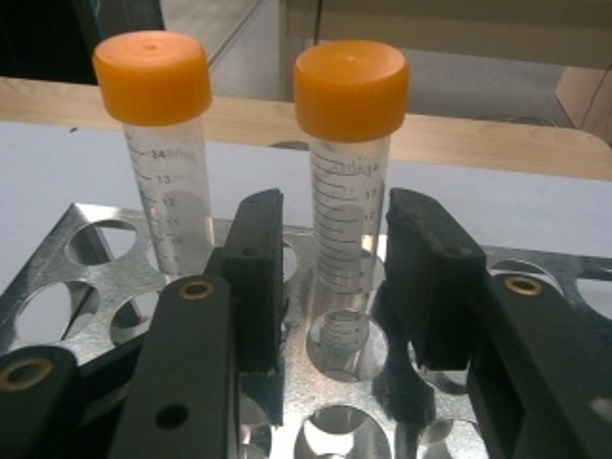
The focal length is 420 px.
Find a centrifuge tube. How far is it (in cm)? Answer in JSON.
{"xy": [352, 73], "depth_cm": 6.2}
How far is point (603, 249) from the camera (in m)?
0.220
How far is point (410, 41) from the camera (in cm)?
127.1
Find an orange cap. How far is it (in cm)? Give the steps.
Position in the image: (150, 62)
Edge pixels: (101, 85), (207, 70)
Size in the image = √((207 − 101)² + (85 − 70)²) = 107 px
Real size ≈ 2.0 cm
Depth = focal length × real size ÷ size in the image = 420 × 2.0 ÷ 107 = 7.9 cm
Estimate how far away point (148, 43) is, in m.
0.080
